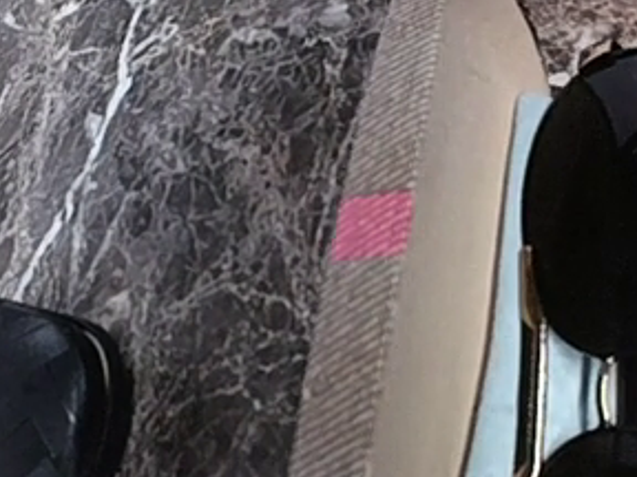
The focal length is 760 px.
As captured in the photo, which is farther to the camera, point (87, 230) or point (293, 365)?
point (87, 230)

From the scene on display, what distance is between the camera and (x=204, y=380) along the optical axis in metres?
0.197

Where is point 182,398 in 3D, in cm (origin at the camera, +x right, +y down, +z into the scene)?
(-3.6, 4.3, 19.8)

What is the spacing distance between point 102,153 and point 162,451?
0.110m

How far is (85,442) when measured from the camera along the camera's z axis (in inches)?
6.97

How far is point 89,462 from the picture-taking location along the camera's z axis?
0.178m

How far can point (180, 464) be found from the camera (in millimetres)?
190

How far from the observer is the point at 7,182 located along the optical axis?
27.5 cm

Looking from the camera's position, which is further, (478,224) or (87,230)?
(87,230)

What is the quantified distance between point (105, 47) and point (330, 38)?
0.333 feet

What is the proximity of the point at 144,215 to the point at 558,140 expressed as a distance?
0.444 ft

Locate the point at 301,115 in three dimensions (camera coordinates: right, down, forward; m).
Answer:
(-0.005, -0.035, 0.217)

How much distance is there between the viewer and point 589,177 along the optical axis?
0.443 feet

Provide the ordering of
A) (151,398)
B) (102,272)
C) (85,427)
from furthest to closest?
(102,272) → (151,398) → (85,427)

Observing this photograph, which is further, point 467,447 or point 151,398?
point 151,398

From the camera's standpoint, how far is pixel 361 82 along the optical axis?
211mm

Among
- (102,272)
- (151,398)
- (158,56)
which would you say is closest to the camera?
(151,398)

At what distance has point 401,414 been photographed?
0.104 meters

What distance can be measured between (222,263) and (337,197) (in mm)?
38

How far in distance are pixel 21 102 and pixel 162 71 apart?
77 mm

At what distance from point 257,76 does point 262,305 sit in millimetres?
76

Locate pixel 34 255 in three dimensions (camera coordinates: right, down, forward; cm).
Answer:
(-9.8, 0.5, 25.0)

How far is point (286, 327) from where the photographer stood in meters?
0.192
